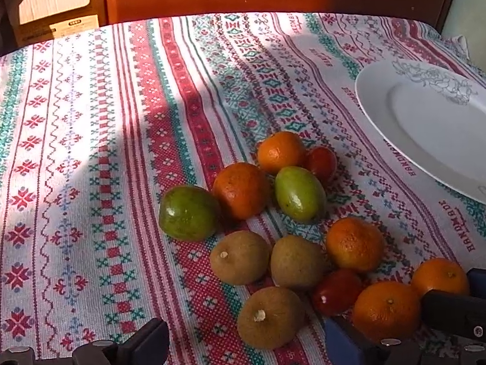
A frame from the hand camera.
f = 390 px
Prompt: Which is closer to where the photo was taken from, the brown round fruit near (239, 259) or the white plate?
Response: The brown round fruit

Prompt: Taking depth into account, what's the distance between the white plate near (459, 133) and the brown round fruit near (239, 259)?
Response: About 24.4 cm

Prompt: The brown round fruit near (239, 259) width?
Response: About 2.8 cm

